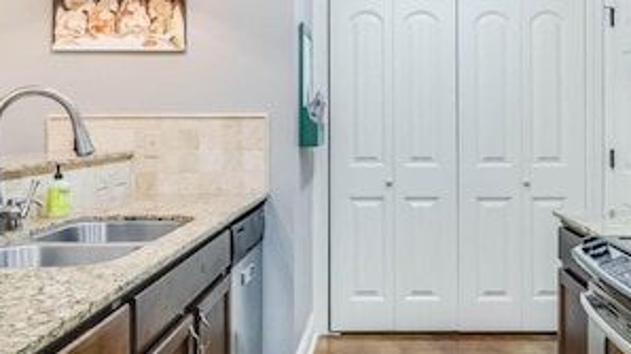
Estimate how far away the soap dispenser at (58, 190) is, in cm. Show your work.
Edge pixels: (59, 164), (57, 217)
Physical size ≈ 18.1 cm
Apparent size = √((59 - 57)² + (217 - 164)²) = 53 px
Focal length ≈ 660 px
Depth = focal length · physical size / apparent size = 660 · 18.1 / 53 = 225.4 cm
